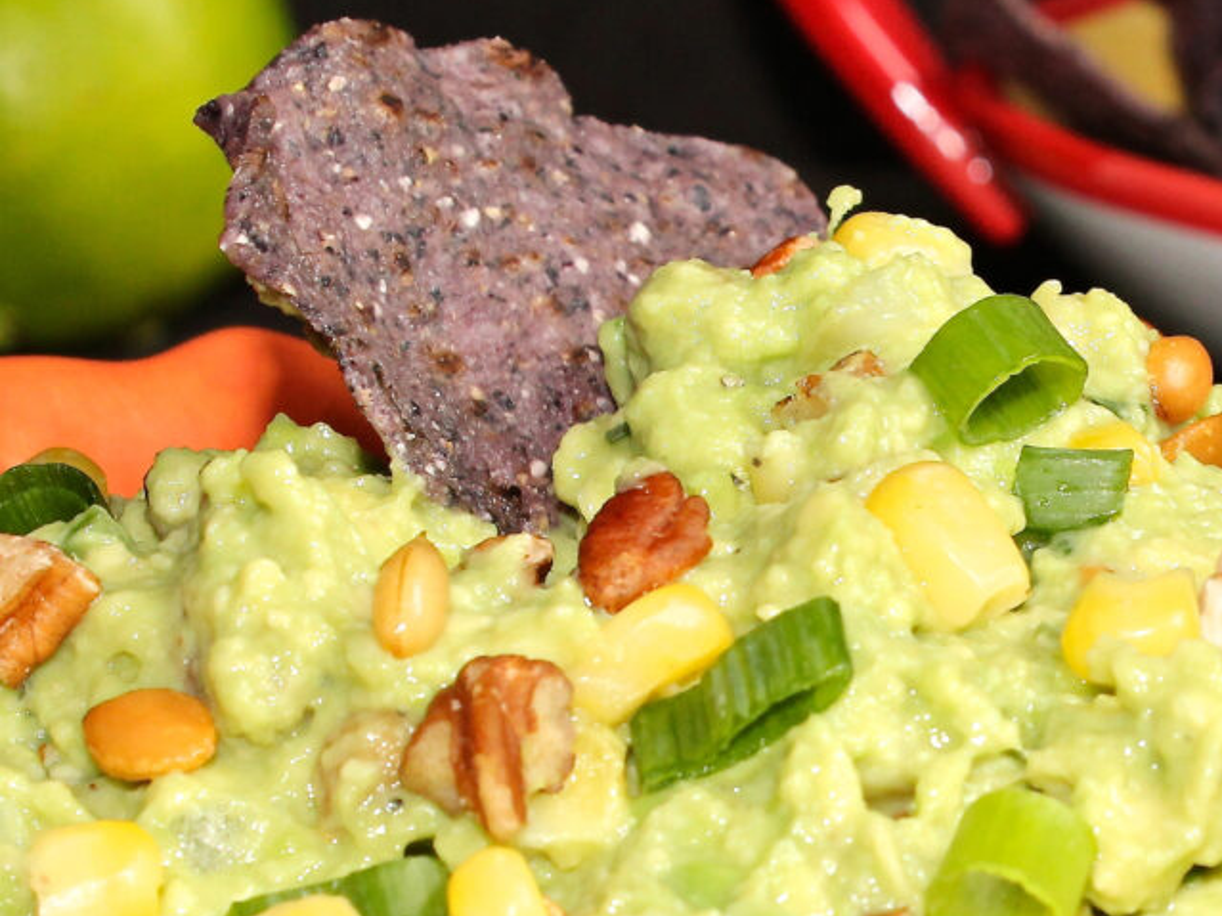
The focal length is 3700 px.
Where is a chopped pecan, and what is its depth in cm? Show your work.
Location: (494, 741)
Edges: (436, 804), (557, 668)
Apparent size = sqrt((557 - 436)^2 + (804 - 668)^2) = 182 px
Real size: about 1.1 cm
Distance = focal length * real size / apparent size = 3700 * 1.1 / 182 = 22.4 cm
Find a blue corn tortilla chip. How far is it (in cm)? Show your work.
Location: (469, 241)
Edges: (197, 119), (744, 264)
Apparent size = sqrt((744 - 197)^2 + (264 - 119)^2) = 566 px
Real size: about 4.0 cm
Distance = focal length * real size / apparent size = 3700 * 4.0 / 566 = 26.1 cm
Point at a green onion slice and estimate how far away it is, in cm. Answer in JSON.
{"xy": [387, 911], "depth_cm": 22.6}
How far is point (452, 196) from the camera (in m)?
0.266
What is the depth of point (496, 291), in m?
0.266
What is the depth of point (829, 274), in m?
0.258
